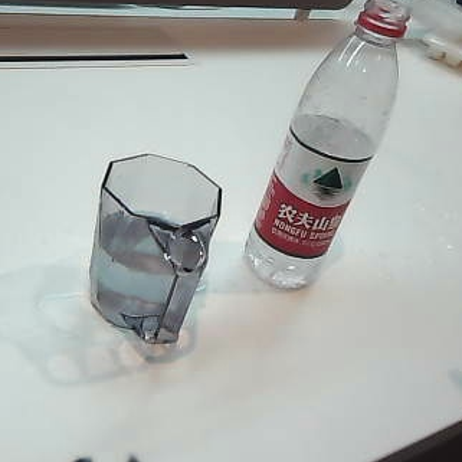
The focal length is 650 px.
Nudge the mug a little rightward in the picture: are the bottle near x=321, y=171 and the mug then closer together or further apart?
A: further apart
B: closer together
B
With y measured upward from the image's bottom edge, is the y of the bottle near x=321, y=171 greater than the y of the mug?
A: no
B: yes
B
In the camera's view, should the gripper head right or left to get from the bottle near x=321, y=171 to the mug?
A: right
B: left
B
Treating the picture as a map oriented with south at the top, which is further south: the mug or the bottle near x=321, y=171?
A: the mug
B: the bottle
B
